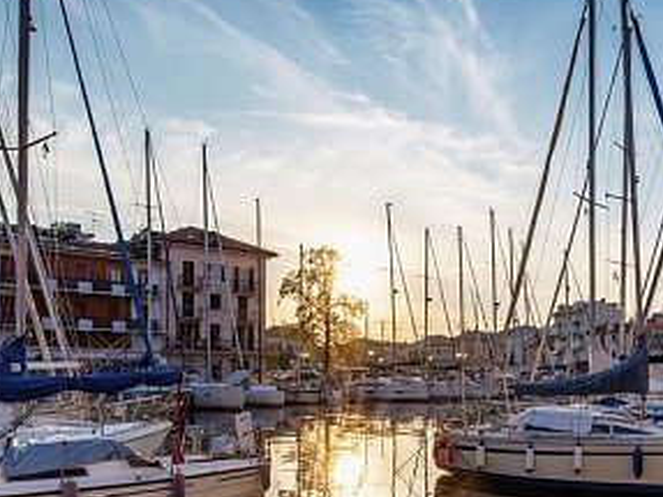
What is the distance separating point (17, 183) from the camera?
17.7m

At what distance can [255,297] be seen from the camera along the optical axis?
64.7m

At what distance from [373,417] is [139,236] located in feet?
87.1

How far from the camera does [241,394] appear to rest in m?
46.9

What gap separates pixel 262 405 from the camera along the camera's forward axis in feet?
159

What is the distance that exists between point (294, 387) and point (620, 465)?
40.1 m

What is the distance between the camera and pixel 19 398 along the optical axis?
550 inches

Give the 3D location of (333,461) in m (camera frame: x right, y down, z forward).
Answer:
(0.15, 6.71, 24.55)

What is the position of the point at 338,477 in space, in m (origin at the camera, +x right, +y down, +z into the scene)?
(0.25, 6.23, 21.14)

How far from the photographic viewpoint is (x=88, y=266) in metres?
59.4

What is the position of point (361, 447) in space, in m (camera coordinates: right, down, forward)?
(1.17, 7.30, 28.47)

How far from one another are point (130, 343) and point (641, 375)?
42.4m

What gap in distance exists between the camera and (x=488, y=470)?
1770cm

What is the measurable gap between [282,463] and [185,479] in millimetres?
9824

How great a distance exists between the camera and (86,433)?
700 inches

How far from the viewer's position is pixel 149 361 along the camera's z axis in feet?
62.3
